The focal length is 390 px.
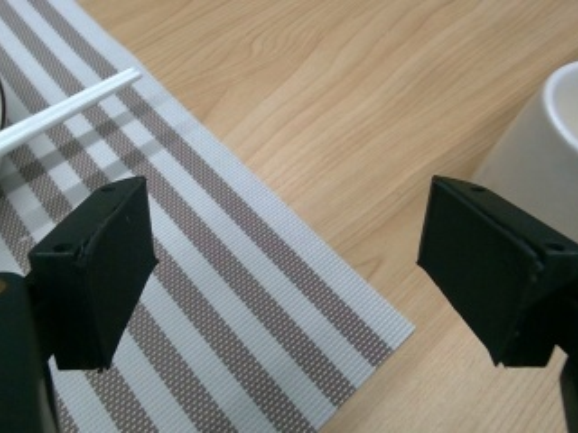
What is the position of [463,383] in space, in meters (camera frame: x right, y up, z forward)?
(0.071, -0.068, 0.164)

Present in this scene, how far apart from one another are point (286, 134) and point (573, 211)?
13.7 cm

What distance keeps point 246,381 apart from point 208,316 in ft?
0.102

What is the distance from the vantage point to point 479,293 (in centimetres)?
8.7

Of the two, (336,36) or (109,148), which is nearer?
(109,148)

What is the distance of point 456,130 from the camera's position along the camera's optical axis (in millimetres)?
234

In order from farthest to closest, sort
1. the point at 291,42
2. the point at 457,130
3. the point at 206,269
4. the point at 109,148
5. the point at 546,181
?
the point at 291,42, the point at 457,130, the point at 109,148, the point at 206,269, the point at 546,181

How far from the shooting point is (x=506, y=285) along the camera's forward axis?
7.9cm

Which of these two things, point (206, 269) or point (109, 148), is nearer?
point (206, 269)

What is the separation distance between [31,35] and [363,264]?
0.865 ft

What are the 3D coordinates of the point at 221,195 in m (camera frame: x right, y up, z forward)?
(-0.035, 0.011, 0.198)

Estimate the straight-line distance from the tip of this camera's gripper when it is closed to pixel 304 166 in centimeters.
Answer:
10.7

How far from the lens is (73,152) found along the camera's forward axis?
20.6cm

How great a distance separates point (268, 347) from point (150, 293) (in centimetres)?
5.7

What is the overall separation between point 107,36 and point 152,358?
0.704ft

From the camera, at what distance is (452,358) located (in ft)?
0.553

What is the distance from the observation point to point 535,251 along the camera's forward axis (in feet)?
0.244

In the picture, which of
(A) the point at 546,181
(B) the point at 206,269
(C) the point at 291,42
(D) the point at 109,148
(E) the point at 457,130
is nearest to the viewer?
(A) the point at 546,181

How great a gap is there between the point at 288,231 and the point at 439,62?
0.539 ft

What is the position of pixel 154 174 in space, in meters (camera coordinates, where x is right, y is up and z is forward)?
(-0.071, 0.022, 0.202)

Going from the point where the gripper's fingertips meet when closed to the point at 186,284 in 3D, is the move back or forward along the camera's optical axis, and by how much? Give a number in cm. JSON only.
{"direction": "forward", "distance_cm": 6.6}

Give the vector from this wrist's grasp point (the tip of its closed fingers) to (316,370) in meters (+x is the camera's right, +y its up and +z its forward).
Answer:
(0.013, -0.068, 0.053)

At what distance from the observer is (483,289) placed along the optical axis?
0.086m

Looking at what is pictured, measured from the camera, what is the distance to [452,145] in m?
0.227

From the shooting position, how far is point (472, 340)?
0.173m

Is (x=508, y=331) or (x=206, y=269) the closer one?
(x=508, y=331)

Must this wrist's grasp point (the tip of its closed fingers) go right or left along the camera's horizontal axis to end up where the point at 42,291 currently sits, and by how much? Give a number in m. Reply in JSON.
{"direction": "left", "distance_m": 0.042}
